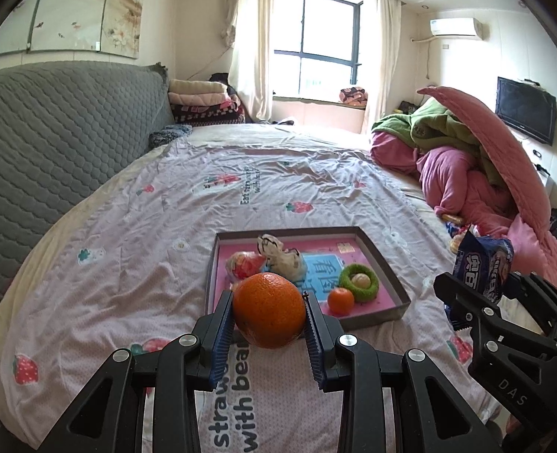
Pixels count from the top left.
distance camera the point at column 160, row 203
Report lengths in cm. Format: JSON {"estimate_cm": 56.9}
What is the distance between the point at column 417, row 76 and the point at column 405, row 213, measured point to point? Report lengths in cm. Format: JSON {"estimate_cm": 332.8}
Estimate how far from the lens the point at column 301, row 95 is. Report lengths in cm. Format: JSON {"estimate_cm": 288.4}
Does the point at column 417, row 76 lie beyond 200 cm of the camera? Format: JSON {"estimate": true}
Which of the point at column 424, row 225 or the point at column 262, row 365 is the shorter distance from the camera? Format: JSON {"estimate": "point at column 262, row 365"}
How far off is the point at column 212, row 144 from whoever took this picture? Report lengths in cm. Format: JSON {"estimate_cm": 110.3}
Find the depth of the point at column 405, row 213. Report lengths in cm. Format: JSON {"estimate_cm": 59.7}
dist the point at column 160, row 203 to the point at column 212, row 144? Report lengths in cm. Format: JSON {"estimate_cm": 64.7}
